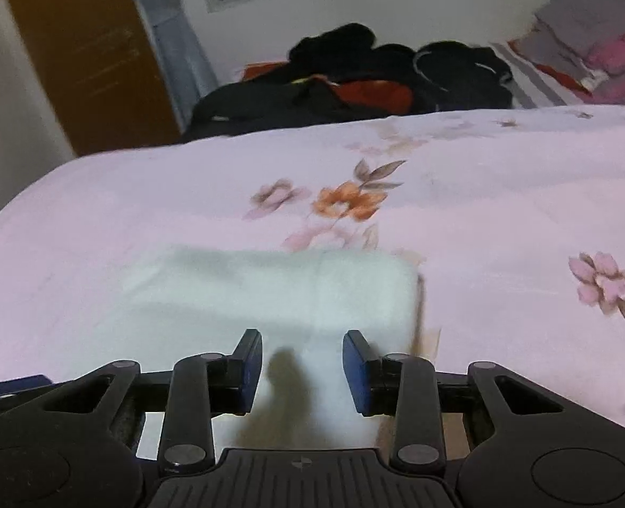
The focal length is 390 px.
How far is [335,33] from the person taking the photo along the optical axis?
3.817 feet

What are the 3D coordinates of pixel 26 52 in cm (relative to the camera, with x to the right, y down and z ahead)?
(-152.1, -107.3, 149.1)

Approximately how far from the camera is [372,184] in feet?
1.000

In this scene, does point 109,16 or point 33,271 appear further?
point 109,16

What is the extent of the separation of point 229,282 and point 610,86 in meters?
1.218

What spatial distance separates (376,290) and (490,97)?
93.1cm

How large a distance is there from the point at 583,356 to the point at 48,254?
448 millimetres

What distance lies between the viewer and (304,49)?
46.99 inches

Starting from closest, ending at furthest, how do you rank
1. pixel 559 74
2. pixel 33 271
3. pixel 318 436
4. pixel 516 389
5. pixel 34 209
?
pixel 516 389
pixel 318 436
pixel 33 271
pixel 34 209
pixel 559 74

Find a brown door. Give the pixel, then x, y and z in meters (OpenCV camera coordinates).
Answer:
[83, 24], at (-1.082, -1.091, 1.414)

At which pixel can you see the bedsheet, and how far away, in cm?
[515, 195], 25.7 cm

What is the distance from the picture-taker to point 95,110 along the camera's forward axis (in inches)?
67.52

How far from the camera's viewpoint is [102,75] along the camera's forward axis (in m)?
1.592

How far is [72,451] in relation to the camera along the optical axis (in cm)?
5.0

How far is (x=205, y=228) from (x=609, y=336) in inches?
11.41

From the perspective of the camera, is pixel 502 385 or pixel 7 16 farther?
pixel 7 16

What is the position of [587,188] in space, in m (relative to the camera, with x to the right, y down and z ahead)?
(0.210, -0.047, 0.244)

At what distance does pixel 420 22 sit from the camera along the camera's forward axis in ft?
4.629

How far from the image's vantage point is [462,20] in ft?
4.484
